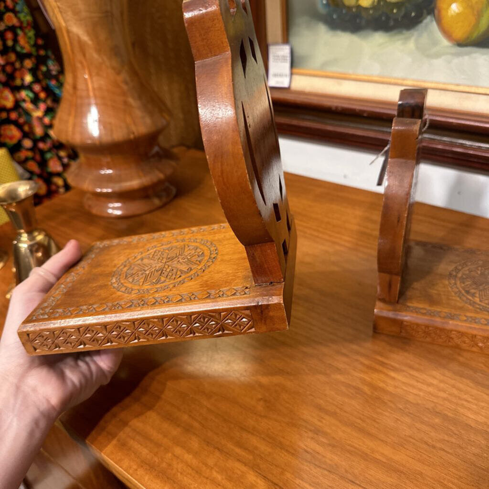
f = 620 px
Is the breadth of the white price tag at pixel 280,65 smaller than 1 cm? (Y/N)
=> N
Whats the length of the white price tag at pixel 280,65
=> ~5.2 cm
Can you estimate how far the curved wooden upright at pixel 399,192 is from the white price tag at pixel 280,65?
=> ~35.9 cm
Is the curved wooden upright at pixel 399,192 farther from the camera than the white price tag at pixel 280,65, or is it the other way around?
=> the white price tag
